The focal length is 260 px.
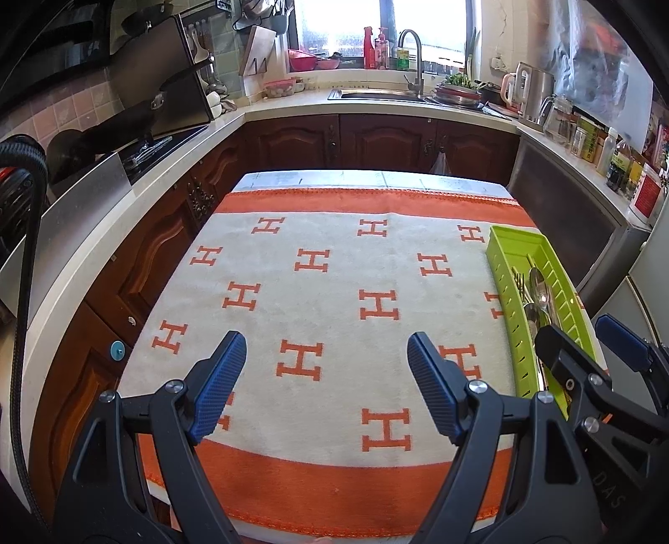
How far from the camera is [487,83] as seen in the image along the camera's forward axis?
922 mm

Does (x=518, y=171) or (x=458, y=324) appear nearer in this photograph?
(x=458, y=324)

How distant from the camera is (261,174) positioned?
597 mm

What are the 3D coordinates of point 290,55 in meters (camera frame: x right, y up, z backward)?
(-0.203, 1.135, -1.062)

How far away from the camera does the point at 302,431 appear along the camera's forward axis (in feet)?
0.665

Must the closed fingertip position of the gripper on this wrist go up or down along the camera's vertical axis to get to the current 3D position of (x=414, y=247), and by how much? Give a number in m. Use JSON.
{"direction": "up", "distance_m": 0.058}

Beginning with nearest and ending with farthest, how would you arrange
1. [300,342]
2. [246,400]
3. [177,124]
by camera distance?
1. [246,400]
2. [300,342]
3. [177,124]

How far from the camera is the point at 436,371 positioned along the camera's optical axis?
0.083m

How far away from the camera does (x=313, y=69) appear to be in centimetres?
114.2

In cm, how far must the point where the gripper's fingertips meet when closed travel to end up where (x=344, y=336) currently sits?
15.5

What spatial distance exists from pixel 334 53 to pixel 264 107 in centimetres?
65.2

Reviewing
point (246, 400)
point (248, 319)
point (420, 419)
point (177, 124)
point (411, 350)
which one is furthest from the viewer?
point (177, 124)

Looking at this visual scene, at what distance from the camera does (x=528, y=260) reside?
33.7 cm

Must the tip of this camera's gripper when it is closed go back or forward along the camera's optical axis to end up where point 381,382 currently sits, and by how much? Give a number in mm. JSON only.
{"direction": "forward", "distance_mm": 105}

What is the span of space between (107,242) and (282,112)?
0.748 meters

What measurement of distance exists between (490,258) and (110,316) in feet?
2.084

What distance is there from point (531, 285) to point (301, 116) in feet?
2.859

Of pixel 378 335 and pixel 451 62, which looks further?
pixel 451 62

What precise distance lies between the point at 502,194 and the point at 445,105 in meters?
0.574

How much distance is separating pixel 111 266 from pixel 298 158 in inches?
30.81

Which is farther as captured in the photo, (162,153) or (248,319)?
(162,153)

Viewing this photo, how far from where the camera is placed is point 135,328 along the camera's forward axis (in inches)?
15.04

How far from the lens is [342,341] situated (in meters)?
0.273

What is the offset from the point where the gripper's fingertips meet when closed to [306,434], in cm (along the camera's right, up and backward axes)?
(-1.9, -12.6, -7.0)

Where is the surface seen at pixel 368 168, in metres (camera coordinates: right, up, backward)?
(0.160, 0.369, -0.957)

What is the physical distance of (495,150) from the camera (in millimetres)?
828

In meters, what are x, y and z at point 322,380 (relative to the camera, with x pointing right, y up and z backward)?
(-0.005, -0.119, -0.242)
